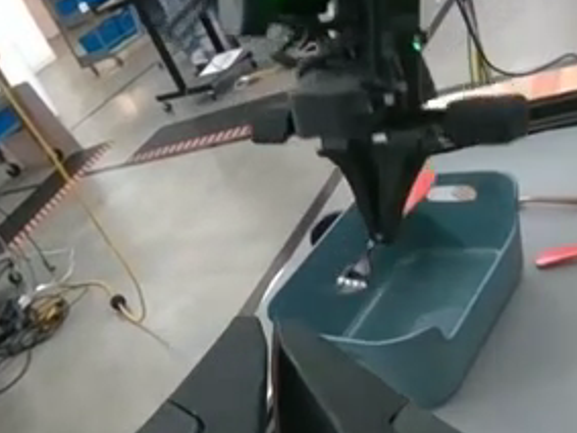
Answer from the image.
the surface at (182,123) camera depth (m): 4.37
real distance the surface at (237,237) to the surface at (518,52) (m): 1.46
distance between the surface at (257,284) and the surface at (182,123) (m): 2.28
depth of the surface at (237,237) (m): 2.73
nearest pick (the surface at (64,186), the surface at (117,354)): surface at (117,354)
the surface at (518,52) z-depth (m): 2.98
